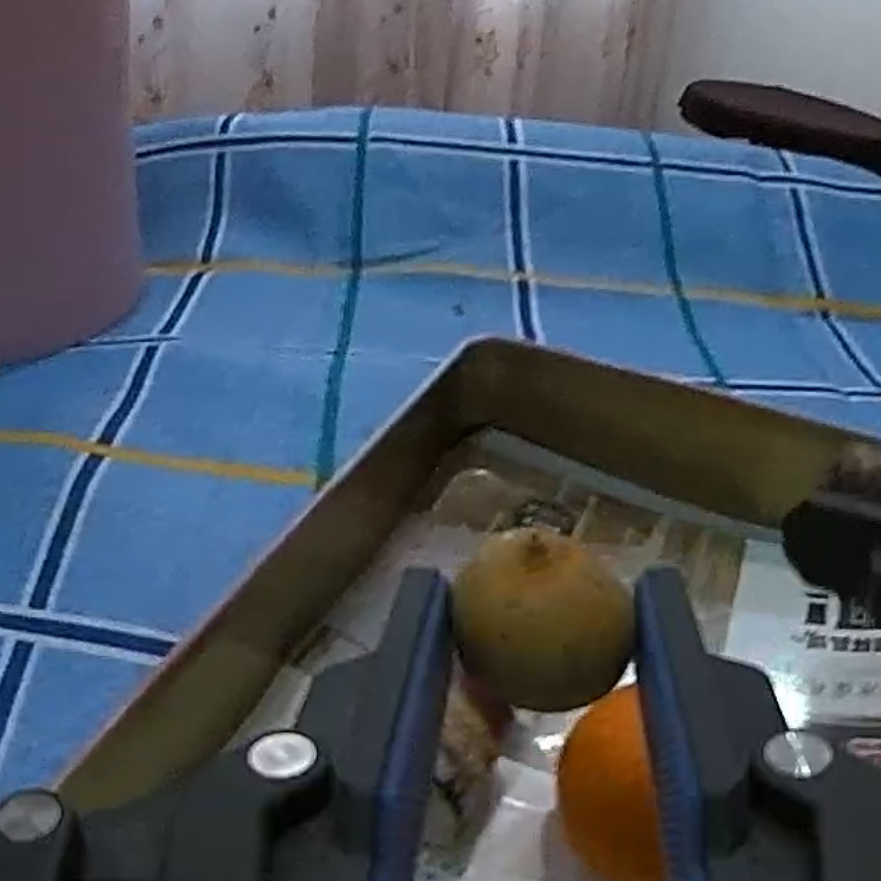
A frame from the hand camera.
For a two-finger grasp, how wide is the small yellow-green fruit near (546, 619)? 2.6cm
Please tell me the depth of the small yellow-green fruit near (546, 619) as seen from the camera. 10.6cm
